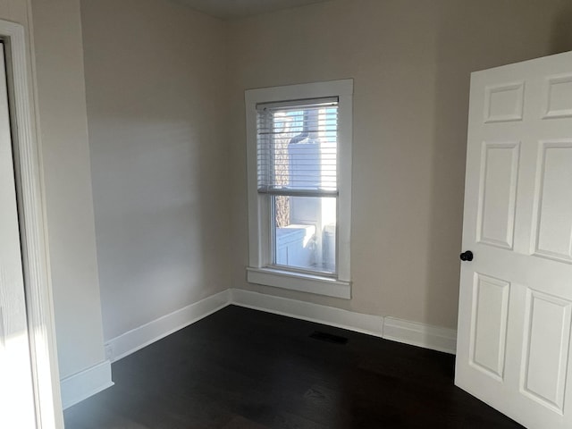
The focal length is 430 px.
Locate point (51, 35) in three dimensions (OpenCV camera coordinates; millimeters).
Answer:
(-1276, -975, 2326)

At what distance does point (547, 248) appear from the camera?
220 centimetres

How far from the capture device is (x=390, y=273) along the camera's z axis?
11.2 ft

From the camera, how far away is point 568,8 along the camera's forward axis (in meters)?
2.60

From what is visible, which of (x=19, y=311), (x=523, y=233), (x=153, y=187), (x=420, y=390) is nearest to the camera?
(x=19, y=311)

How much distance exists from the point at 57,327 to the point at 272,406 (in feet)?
4.39

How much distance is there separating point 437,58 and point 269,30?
1464mm

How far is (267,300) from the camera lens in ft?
13.2

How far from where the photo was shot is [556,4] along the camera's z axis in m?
2.62

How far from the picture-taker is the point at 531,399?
2.31 m

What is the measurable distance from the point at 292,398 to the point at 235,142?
2.34 meters

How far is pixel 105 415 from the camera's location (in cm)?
248

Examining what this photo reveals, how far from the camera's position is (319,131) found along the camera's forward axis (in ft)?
11.8

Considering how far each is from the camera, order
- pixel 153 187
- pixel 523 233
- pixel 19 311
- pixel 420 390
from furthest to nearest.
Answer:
pixel 153 187
pixel 420 390
pixel 523 233
pixel 19 311

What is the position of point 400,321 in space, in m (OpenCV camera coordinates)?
(0.91, 0.85, 3.39)

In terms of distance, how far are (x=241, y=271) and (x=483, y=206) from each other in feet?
7.83

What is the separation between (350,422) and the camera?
240cm

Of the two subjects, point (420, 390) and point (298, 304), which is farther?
point (298, 304)

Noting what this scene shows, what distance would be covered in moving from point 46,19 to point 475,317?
9.77 ft

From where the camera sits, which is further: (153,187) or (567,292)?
(153,187)

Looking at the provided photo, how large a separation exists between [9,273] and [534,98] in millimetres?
2677

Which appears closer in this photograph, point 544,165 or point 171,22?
point 544,165

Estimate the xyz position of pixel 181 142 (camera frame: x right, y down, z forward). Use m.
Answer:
(-0.86, -0.60, 3.54)
